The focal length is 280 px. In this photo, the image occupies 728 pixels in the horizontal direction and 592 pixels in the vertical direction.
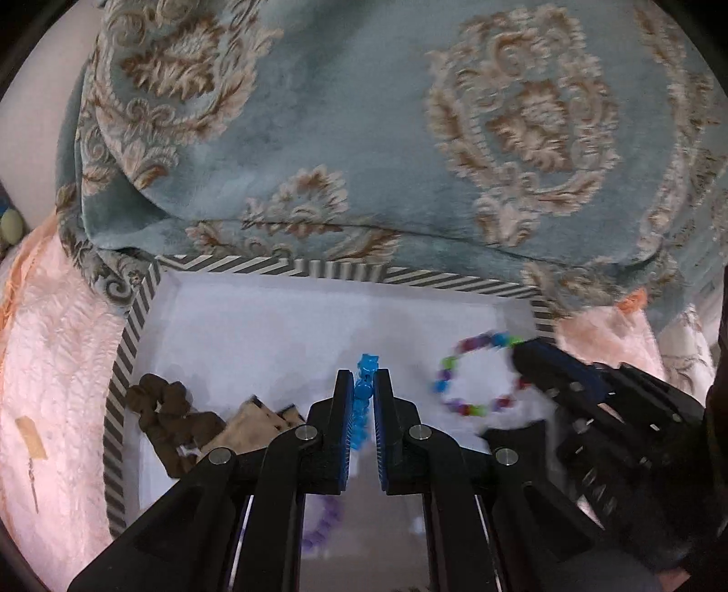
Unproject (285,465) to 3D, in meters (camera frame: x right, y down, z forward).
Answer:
(-0.021, 0.043, 0.065)

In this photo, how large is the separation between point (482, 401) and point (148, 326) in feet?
0.851

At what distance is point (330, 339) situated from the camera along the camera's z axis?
7.75 inches

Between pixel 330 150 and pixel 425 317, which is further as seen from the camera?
pixel 425 317

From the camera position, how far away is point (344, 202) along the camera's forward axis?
0.201 meters

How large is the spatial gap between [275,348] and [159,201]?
0.162 m

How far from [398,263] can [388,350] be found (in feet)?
0.218

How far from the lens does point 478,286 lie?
0.218 metres

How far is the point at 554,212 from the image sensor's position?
0.215 m

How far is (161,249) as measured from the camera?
189mm

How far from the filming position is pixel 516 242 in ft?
0.757

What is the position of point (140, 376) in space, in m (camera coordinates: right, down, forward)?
(-0.157, 0.049, 0.145)

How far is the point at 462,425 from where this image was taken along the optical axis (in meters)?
0.183

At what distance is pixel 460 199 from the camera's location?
0.668 feet

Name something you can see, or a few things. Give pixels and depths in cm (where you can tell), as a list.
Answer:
- blue beaded bracelet (363,401)
- brown scrunchie (169,419): 13.0 cm
- peach quilted cloth (55,364)

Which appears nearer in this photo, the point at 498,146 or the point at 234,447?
the point at 234,447

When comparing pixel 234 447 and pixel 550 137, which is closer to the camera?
pixel 234 447

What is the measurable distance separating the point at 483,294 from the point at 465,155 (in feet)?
0.387
